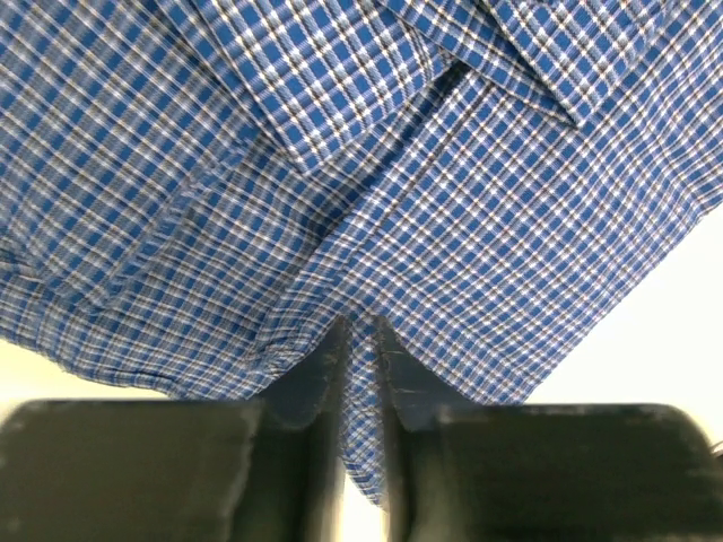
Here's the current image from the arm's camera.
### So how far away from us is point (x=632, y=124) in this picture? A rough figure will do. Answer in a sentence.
It's about 14 cm away.

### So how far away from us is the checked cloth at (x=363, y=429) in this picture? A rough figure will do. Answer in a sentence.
It's about 19 cm away.

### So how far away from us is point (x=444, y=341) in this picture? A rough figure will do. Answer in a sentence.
It's about 17 cm away.

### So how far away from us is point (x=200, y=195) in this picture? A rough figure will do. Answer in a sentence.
It's about 13 cm away.

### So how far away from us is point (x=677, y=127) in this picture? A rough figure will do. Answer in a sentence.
It's about 15 cm away.

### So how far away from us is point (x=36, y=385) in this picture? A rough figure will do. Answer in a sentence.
It's about 17 cm away.

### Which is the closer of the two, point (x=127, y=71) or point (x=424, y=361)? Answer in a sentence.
The closer one is point (x=127, y=71).

